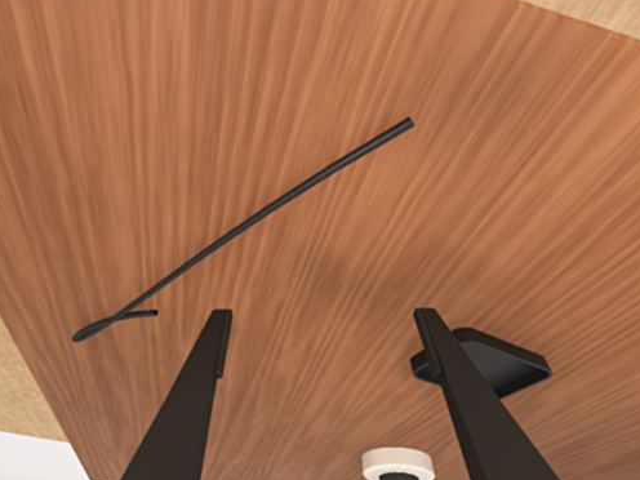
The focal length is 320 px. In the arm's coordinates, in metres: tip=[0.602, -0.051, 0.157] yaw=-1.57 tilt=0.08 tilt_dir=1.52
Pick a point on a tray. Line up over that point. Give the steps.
Tray: pixel (492, 363)
Going straight down, the gripper lands at: (323, 201)
Error right in the image ≈ 0.147 m
Error up in the image ≈ -0.159 m
Image right, in the arm's axes = (cos(yaw), sin(yaw)) = (cos(-1.57), sin(-1.57)) = (0.001, -1.000)
Image up, in the arm's axes = (-sin(yaw), cos(yaw)) = (1.000, 0.001)
Move = error right · image right + error up · image up = 0.147 · (0.001, -1.000) + (-0.159) · (1.000, 0.001) = (-0.159, -0.147) m
Goal = tip + move = (0.602, -0.051) + (-0.159, -0.147) = (0.443, -0.198) m
Distance to move = √((-0.159)² + (-0.147)²) = 0.217 m
Lined up already (within 0.02 m)? 0.217 ≥ 0.02, so no
